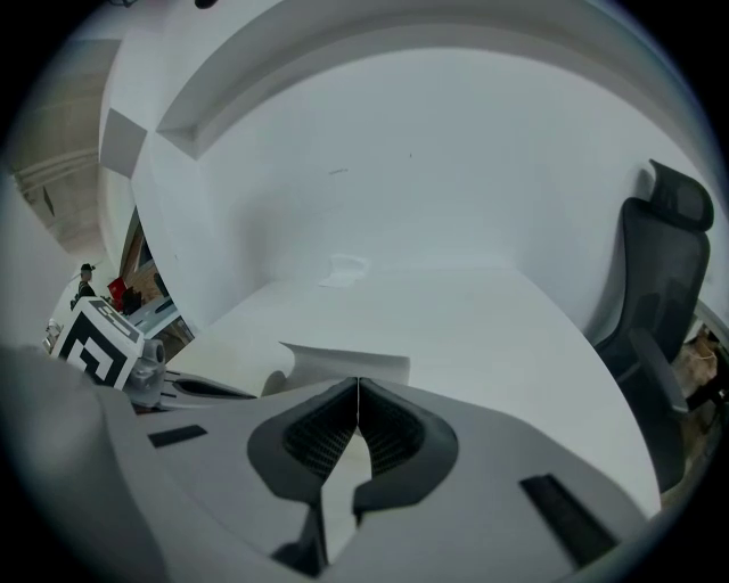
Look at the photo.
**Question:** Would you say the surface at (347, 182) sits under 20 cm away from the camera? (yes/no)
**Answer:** no

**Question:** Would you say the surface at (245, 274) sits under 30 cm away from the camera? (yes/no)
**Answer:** no

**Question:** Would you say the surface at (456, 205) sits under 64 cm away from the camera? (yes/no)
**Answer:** yes

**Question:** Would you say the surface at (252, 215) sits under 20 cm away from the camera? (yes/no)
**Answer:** no

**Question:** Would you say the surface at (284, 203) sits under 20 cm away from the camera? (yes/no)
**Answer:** no

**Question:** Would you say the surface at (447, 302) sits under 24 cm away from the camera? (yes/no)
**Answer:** no

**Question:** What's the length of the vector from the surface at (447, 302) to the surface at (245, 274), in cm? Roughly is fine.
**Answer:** 71

